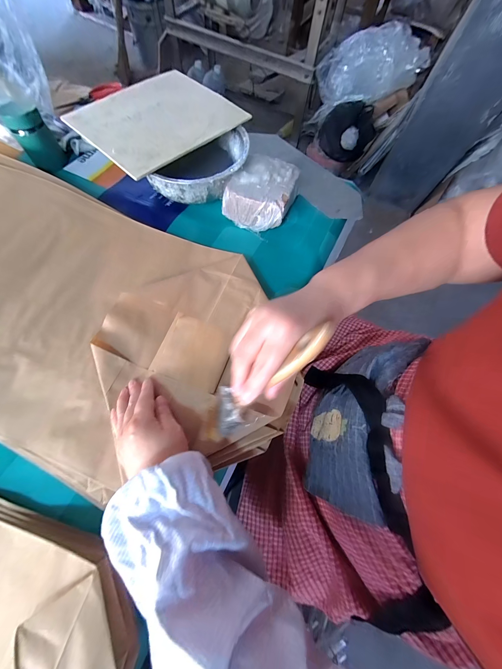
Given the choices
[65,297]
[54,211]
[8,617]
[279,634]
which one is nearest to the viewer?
[279,634]

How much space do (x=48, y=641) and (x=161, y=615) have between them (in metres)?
0.144

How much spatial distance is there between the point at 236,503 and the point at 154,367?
260 mm

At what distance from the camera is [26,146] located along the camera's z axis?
0.481 meters

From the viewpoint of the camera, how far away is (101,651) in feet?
0.650

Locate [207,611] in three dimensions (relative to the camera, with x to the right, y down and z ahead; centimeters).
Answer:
(-3.0, 18.7, 16.5)

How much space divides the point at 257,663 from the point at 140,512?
0.402 feet

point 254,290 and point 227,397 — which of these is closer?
point 227,397

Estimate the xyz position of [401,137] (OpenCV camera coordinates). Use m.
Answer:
(0.648, -0.851, 1.088)

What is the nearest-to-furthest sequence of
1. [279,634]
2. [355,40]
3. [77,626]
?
[279,634] → [77,626] → [355,40]

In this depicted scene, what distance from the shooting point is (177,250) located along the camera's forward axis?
1.351 ft

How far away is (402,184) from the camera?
129.5 centimetres

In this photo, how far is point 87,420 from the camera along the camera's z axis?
310 millimetres

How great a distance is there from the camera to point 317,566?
33.1 centimetres

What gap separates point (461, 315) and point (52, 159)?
3.195 feet

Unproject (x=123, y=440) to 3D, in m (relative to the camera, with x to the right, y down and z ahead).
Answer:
(-0.133, 0.110, 0.255)

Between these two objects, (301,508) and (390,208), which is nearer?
(301,508)

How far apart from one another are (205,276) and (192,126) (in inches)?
12.61

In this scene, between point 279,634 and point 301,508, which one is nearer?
point 279,634

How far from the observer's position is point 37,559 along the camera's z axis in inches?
9.68

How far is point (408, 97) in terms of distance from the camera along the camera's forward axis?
1.461 m

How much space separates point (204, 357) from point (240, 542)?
195 millimetres

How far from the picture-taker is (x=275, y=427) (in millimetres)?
295
